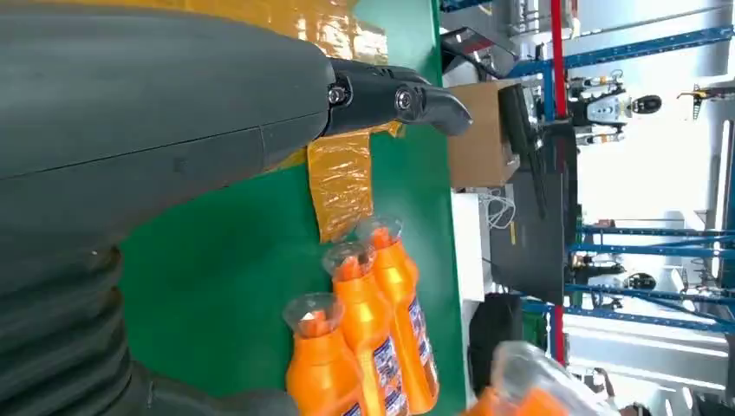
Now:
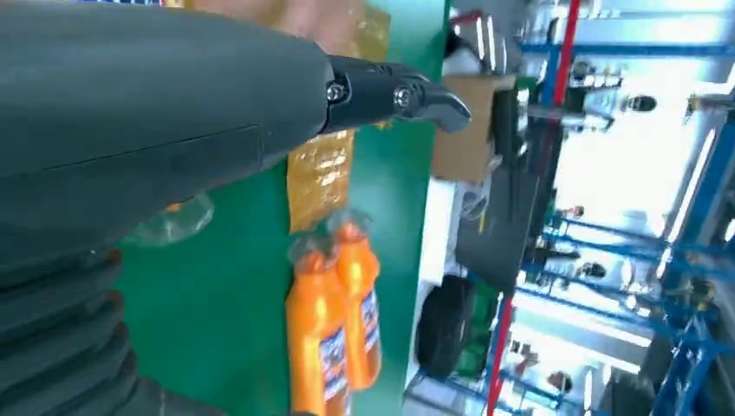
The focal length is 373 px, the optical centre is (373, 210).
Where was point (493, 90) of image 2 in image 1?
[497, 90]
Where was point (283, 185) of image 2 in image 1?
[308, 198]
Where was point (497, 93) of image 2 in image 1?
[502, 91]
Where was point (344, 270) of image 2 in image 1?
[383, 275]
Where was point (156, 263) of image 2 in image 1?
[192, 271]
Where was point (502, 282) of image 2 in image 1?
[548, 291]
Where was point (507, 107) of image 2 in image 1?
[514, 103]
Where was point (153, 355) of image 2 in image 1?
[198, 374]
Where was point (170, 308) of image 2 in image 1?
[210, 320]
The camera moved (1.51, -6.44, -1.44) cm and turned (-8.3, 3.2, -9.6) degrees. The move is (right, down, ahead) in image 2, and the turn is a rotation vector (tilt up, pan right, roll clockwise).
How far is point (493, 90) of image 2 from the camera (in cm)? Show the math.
Same point in image 1: (497, 90)
Lens distortion: small
Without the rotation = (497, 90) rotated by (8.3, -3.2, 9.6) degrees = (504, 52)
Shift in y = 52 - 90 = -38 px
Pixels from centre = 52 - 210 = -158 px
Depth = (focal length × move down - pixels from centre × move ahead) / shift = (373 × (-6.44) - (-158) × (-1.44)) / (-38) = (-2402.12 - 227.52) / (-38) = -2629.64 / (-38) = 69.2 cm
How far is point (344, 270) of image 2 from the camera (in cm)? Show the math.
Same point in image 1: (383, 275)
Lens distortion: small
Without the rotation = (383, 275) rotated by (8.3, -3.2, 9.6) degrees = (356, 220)
Shift in y = 220 - 270 = -50 px
Pixels from centre = 220 - 210 = 10 px
Depth = (focal length × move down - pixels from centre × move ahead) / shift = (373 × (-6.44) - 10 × (-1.44)) / (-50) = (-2402.12 - (-14.4)) / (-50) = -2387.72 / (-50) = 47.8 cm
